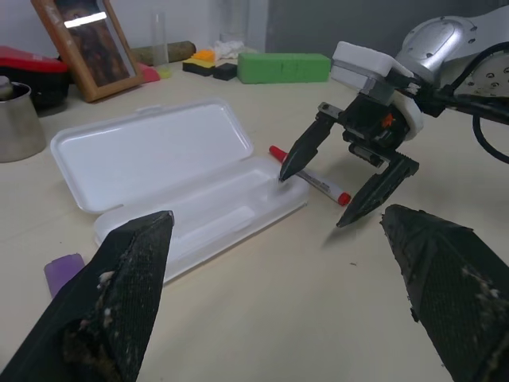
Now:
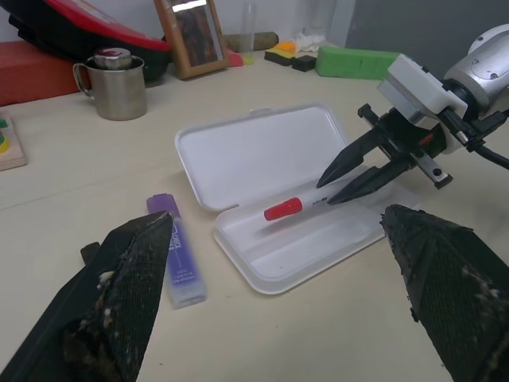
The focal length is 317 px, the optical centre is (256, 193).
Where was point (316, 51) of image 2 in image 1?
[236, 58]
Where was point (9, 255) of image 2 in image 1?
out of view
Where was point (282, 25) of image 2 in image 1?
[198, 33]
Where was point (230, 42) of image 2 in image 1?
[142, 56]
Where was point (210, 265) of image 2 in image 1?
hidden
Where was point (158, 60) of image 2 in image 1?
[54, 83]
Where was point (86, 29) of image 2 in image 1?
out of view
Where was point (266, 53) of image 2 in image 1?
[184, 64]
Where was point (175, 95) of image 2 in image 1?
[81, 121]
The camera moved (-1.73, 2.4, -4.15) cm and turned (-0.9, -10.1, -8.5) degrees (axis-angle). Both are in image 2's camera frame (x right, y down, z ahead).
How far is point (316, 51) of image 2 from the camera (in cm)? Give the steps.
Match in image 1: (236, 58)
Lens distortion: small
Without the rotation = (236, 58) rotated by (0.9, 10.1, 8.5) degrees = (313, 53)
Parallax in x = 313 - 316 = -3 px, too small to triangulate
Estimated depth: about 86.4 cm
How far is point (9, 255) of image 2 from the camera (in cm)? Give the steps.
Match in image 1: out of view, so can't triangulate
Estimated depth: about 25.1 cm
